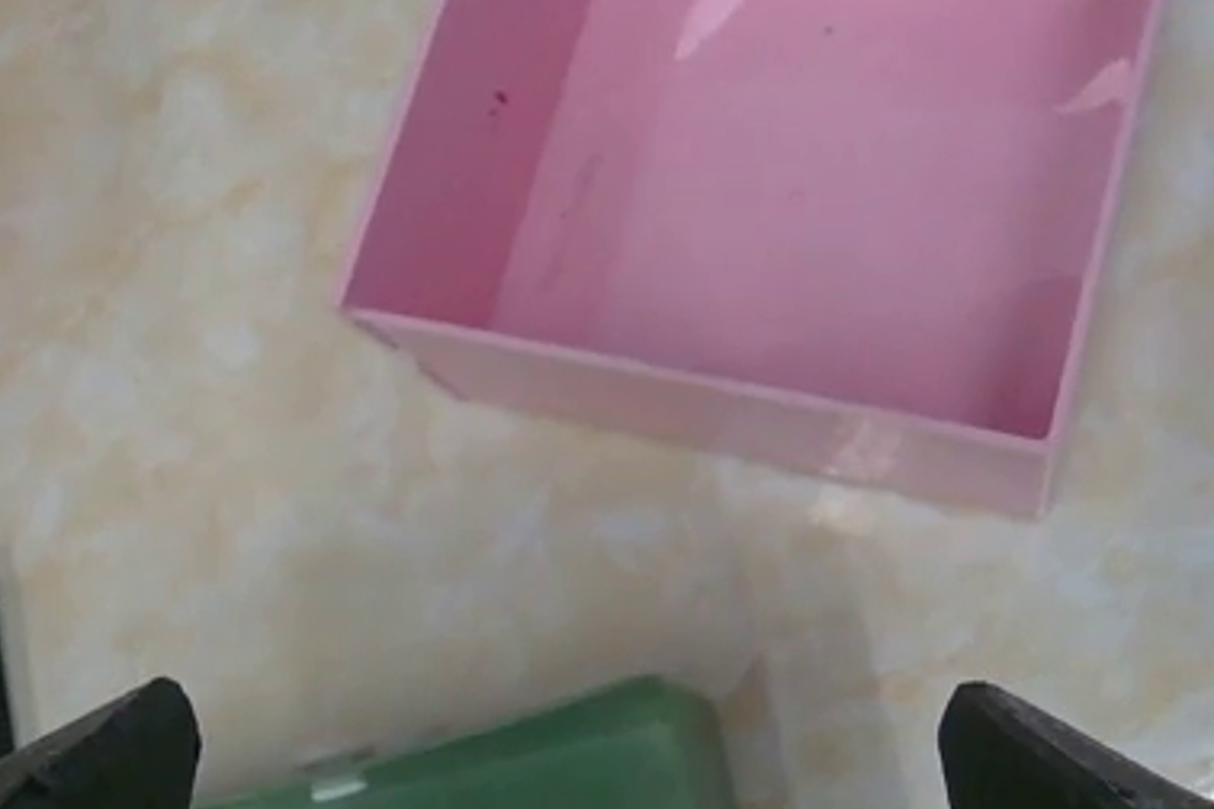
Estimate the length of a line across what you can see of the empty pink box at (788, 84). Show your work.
Physical size ~ 17.7 cm
Opposite edges: (441, 7), (1125, 159)
Size in the image = sqrt((1125 - 441)**2 + (159 - 7)**2) = 701 px
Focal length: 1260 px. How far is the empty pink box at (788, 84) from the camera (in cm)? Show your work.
Distance = focal length * physical size / size in the image = 1260 * 17.7 / 701 = 31.8 cm
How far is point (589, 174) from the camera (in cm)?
36.3
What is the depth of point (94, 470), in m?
0.398
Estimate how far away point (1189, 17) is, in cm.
32.8
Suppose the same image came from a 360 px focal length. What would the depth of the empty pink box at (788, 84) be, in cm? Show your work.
Distance = focal length * physical size / size in the image = 360 * 17.7 / 701 = 9.1 cm
